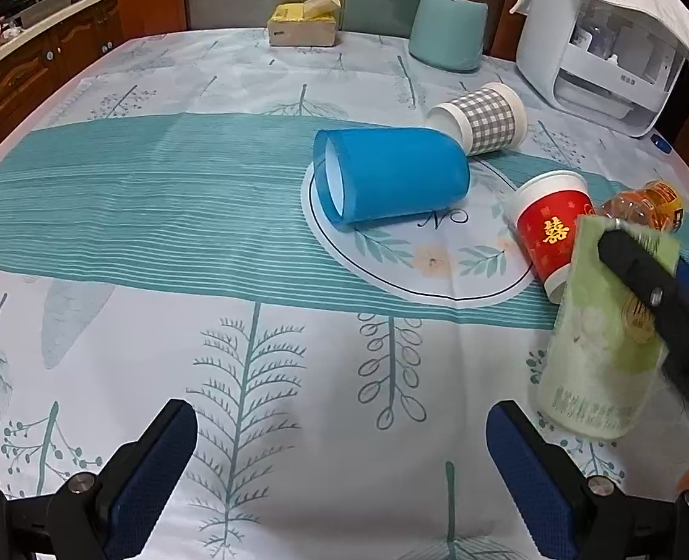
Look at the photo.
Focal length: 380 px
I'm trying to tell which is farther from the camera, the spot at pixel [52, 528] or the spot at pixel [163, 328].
It would be the spot at pixel [163, 328].
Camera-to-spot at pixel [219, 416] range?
It's 18.1 centimetres away.
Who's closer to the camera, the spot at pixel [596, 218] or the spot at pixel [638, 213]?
The spot at pixel [596, 218], it seems.
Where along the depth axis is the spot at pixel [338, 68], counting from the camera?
Its depth is about 45.5 centimetres.
